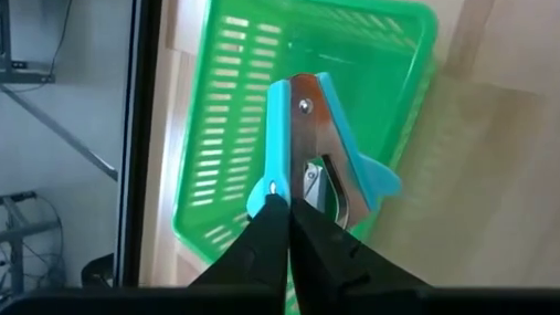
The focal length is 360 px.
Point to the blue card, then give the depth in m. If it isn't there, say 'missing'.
missing
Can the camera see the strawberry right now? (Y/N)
N.
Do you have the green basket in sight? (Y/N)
Y.
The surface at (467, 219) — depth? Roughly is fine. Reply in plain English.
The surface at (467, 219) sits about 0.21 m away.
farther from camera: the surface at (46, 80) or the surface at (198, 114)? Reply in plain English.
I'd go with the surface at (46, 80).
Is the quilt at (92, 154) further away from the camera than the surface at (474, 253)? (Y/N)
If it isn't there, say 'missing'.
missing
